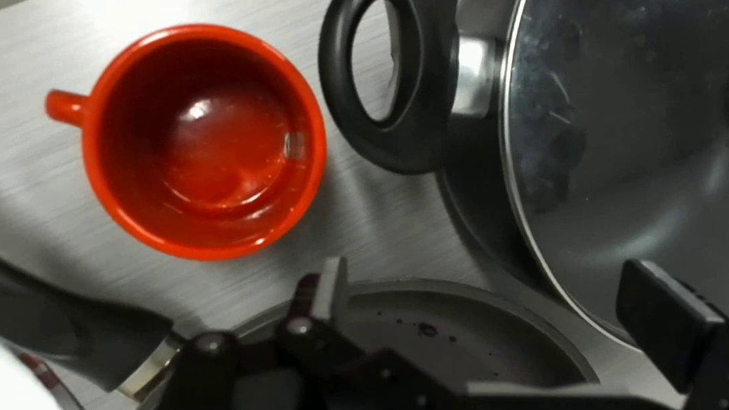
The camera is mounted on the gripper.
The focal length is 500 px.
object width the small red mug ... 3.6 in
